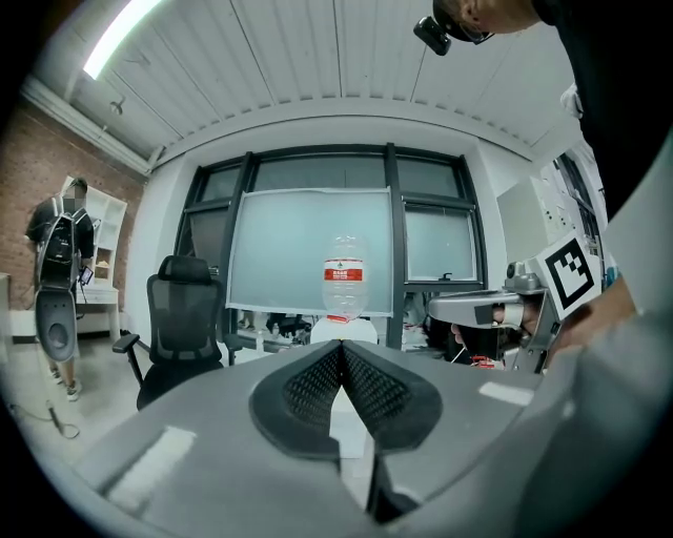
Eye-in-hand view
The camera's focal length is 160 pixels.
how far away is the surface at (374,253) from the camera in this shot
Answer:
1386 mm
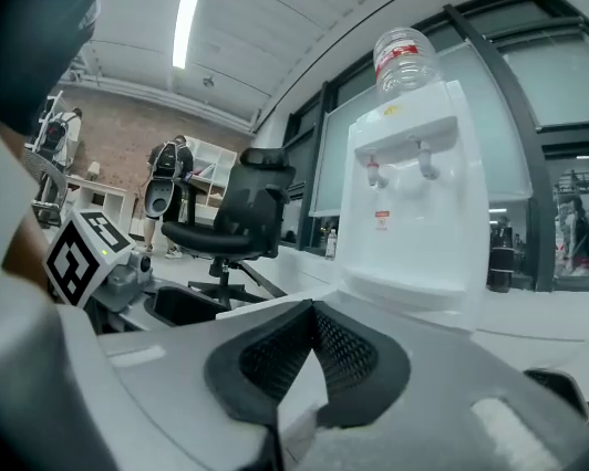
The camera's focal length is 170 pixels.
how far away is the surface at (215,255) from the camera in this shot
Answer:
666 mm
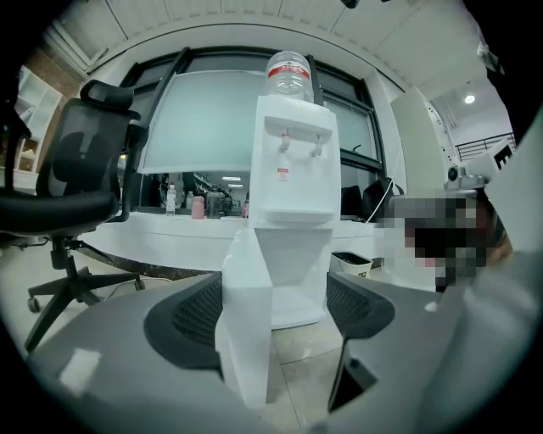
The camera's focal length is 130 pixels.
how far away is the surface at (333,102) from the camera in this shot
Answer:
1128 mm
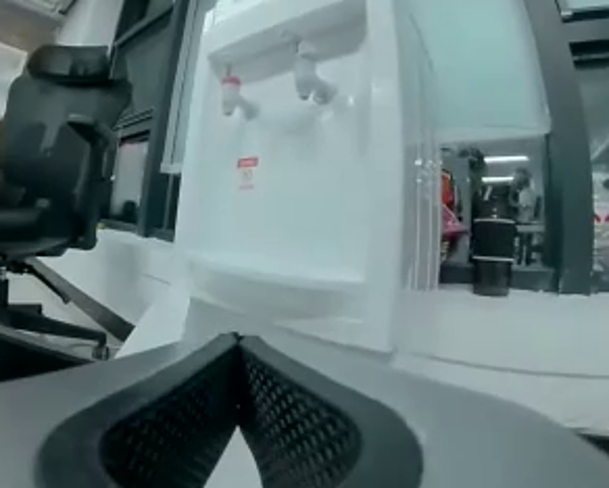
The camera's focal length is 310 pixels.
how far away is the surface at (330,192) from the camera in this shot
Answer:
322 mm
